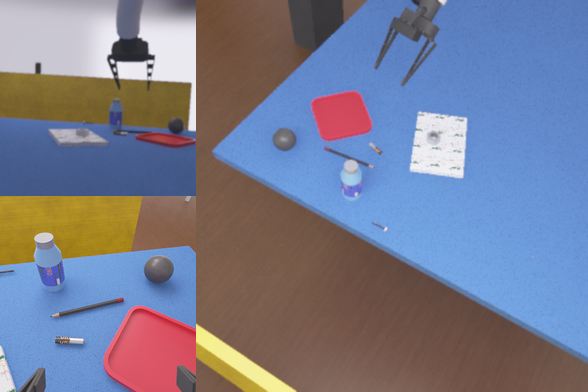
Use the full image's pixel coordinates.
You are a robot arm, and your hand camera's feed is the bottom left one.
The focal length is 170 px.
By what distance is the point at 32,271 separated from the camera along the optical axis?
14.79 inches

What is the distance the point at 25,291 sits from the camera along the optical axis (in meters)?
0.337

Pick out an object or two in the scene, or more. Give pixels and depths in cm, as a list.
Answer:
- pencil (88, 307): 30.7 cm
- battery (69, 340): 26.3 cm
- bottle (49, 262): 28.5 cm
- ball (159, 269): 32.3 cm
- tray (158, 352): 26.4 cm

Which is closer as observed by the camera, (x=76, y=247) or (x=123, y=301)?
(x=123, y=301)

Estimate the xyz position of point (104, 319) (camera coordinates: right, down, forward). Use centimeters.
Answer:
(1.2, 4.5, 30.2)

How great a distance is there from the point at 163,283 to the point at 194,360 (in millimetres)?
160

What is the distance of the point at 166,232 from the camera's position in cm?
203.7

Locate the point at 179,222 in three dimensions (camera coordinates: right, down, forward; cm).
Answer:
(104.0, -90.6, 220.4)

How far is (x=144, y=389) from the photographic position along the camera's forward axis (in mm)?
230

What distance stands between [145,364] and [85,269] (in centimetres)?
22.9

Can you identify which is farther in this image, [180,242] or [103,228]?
[180,242]

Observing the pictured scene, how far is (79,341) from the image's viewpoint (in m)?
0.263

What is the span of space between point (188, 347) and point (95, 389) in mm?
157

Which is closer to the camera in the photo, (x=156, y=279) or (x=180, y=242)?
(x=156, y=279)

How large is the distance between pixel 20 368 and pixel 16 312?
0.336 feet

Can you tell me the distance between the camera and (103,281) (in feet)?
1.192

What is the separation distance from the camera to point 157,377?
0.788 feet

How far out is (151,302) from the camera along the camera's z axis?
331 mm
